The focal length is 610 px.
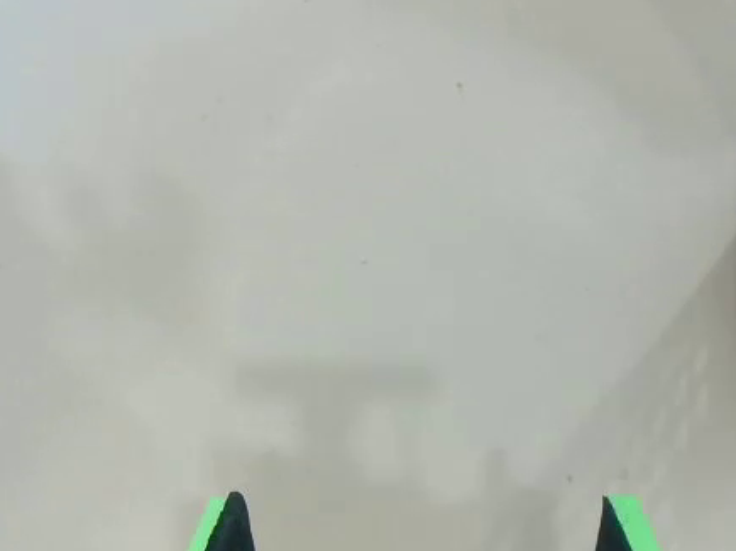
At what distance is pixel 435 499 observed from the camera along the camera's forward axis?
0.769 feet

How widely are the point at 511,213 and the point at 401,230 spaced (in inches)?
1.95

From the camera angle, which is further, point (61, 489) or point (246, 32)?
point (246, 32)

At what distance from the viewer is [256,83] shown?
26.9 centimetres

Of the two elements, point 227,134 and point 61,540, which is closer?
point 61,540

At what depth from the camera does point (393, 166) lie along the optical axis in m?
0.264

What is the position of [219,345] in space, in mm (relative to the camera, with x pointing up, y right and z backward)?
(-27, -60, -242)

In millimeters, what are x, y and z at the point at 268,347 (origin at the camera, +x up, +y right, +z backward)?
(-28, -40, -243)

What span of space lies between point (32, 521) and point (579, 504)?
23.5 cm

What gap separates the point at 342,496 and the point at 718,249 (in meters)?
0.214

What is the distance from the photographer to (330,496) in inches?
9.13

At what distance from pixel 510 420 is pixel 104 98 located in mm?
233

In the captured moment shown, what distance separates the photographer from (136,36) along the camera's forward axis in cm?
27.1

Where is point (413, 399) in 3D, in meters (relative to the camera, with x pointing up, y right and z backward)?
(-0.050, 0.018, -0.243)

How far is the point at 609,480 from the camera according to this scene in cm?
24.1

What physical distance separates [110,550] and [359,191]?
18.3 cm

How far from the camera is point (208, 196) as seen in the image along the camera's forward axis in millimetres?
255

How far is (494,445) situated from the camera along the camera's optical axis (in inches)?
9.48

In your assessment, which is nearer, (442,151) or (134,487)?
(134,487)

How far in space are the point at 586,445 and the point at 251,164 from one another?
0.616 ft

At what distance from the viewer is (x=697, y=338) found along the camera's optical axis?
0.848 ft
